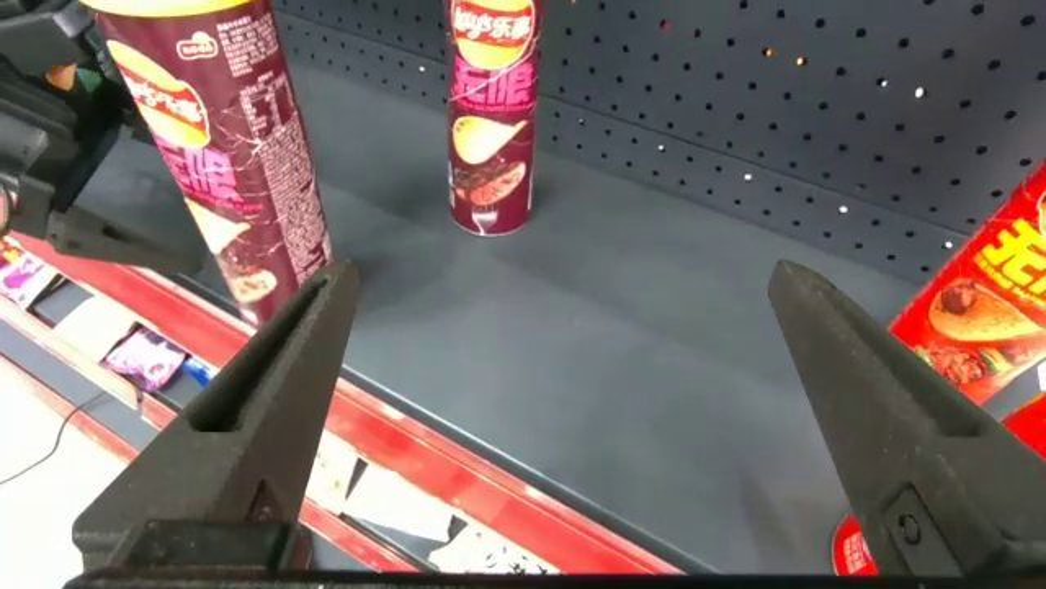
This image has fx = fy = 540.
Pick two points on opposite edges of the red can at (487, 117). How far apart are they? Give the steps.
Real span: about 5.5 cm
Edges: (450, 117), (533, 117)
Apparent span = 533 - 450 = 83 px
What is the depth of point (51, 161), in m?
0.299
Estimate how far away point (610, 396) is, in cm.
32.9
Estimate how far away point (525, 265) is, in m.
0.403
